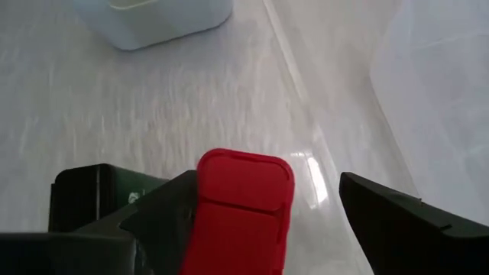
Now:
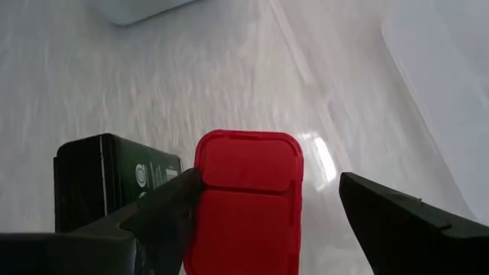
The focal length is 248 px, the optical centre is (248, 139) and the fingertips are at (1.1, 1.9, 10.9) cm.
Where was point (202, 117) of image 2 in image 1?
[196, 143]
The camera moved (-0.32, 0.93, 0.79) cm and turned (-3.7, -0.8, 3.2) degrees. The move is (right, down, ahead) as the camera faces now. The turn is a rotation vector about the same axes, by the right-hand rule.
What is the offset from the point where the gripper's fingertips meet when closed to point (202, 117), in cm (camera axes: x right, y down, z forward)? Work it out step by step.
Same point in image 1: (196, 143)
Lens distortion: small
Corrected for the turn = (196, 143) rotated by (3.7, 0.8, -3.2) degrees = (199, 130)
Parallax in y = 130 - 117 = 13 px
Pixels from centre = 130 - 139 = -9 px
Depth = (focal length * move down - pixels from centre * move ahead) / parallax = (248 * 0.93 - (-9) * 0.79) / 13 = (230.64 - (-7.11)) / 13 = 237.75 / 13 = 18.3 cm
Right of the camera = (x - centre x) * depth / focal length = (202 - 248) * 18.3 / 248 = -3.4 cm
Down from the camera = (y - centre y) * depth / focal length = (117 - 139) * 18.3 / 248 = -1.6 cm
From the fingertips = (right, down, depth) - fingertips = (-3.4, -1.6, 18.3) - (1.1, 1.9, 10.9) = (-4.5, -3.5, 7.4) cm
If I closed now, would that point be between the fingertips? no
